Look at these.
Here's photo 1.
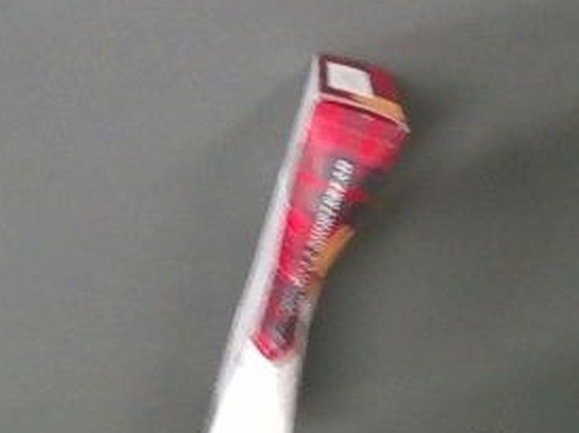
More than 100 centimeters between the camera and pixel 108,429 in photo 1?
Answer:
Nope
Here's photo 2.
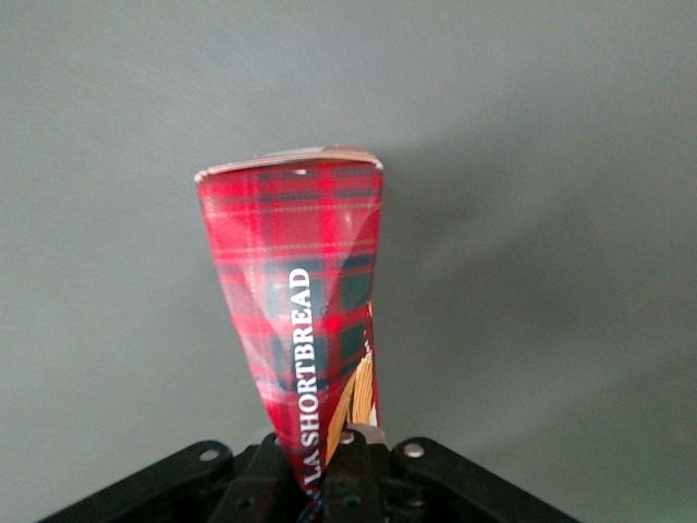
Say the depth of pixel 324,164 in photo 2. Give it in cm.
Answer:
It's 8.8 centimeters away.
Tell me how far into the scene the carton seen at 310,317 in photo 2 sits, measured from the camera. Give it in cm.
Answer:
That's 9.2 centimeters.
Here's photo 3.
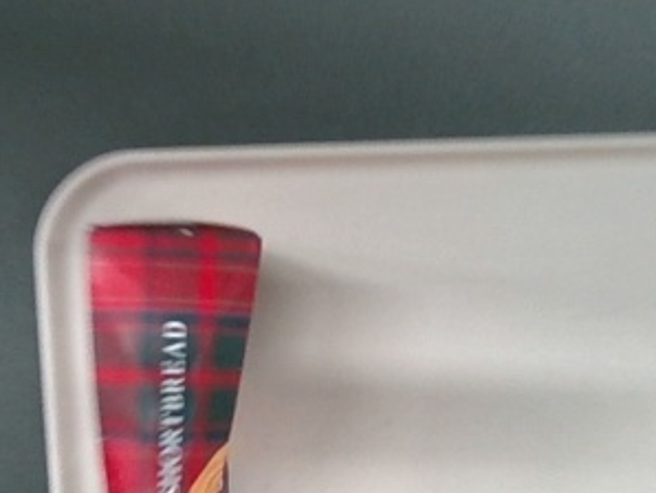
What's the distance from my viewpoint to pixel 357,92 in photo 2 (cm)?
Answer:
The camera is 21.9 centimeters from pixel 357,92 in photo 2.
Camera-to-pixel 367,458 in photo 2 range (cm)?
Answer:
Its depth is about 10.8 centimeters.
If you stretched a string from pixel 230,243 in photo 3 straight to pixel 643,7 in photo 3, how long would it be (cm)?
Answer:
Just about 20.2 centimeters.
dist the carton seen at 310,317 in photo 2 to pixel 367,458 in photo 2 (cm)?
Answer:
Somewhere around 4.3 centimeters.
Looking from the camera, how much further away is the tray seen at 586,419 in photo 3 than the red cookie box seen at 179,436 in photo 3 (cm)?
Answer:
The tray seen at 586,419 in photo 3 sits 13.0 centimeters further back.
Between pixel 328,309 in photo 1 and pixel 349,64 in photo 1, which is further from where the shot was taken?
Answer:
I'd go with pixel 328,309 in photo 1.
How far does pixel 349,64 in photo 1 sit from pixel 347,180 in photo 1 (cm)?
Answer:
My estimate is 9.0 centimeters.
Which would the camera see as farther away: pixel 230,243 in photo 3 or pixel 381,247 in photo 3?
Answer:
Pixel 381,247 in photo 3.
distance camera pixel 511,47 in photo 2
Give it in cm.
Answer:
Depth: 21.4 centimeters.
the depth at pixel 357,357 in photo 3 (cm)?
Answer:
30.0 centimeters or so.
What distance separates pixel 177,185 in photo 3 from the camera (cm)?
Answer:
Its depth is about 28.7 centimeters.
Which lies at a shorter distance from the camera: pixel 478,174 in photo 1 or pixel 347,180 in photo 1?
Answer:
Pretty sure it's pixel 347,180 in photo 1.
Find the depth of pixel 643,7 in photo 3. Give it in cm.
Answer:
That's 33.3 centimeters.
